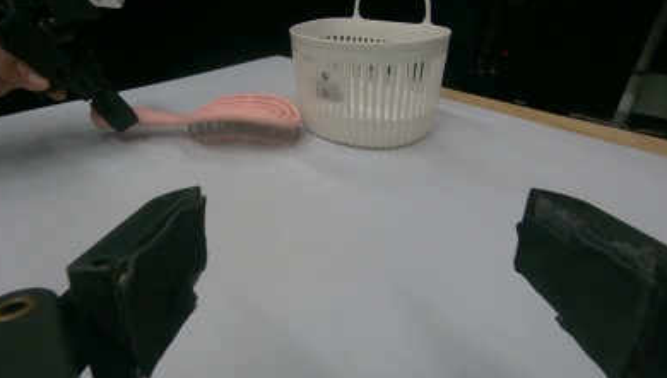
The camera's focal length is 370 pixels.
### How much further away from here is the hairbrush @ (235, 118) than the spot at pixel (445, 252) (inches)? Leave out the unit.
5.0

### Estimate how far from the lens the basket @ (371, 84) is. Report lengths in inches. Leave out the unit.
12.8

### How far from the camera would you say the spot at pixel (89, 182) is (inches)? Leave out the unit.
12.7

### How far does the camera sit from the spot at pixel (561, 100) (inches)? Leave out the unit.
63.1

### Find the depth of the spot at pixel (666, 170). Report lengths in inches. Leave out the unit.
12.8

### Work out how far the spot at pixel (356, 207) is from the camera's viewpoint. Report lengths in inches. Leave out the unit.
11.2

